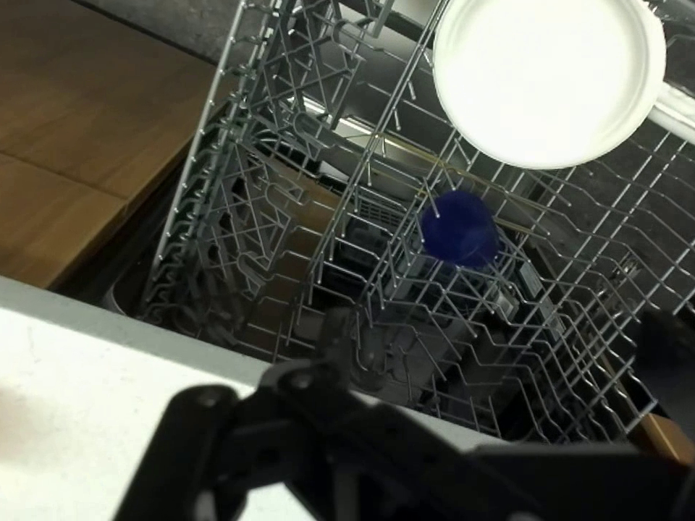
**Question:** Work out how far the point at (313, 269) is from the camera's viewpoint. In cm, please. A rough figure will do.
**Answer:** Approximately 62 cm.

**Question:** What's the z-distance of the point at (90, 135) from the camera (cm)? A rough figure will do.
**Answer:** Approximately 60 cm.

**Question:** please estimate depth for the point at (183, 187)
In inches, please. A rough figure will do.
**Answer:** Approximately 17 in.

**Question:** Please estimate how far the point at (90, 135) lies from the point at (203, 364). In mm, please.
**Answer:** Approximately 362 mm.

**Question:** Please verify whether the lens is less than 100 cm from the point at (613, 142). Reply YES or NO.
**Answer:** YES.

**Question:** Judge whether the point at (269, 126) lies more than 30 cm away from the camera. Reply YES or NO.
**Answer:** YES.

